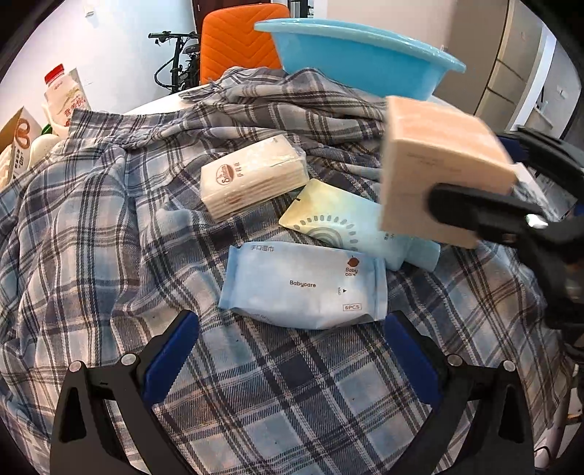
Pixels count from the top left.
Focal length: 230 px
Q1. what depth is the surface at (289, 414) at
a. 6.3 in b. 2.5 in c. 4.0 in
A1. c

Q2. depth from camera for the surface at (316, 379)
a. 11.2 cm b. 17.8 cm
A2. a

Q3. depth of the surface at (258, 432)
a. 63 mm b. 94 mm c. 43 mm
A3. b

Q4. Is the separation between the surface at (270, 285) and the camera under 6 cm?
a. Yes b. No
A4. b

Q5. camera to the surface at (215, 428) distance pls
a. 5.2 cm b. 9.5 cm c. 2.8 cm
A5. b

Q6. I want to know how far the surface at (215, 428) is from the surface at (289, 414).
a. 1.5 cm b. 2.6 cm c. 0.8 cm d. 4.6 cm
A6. d

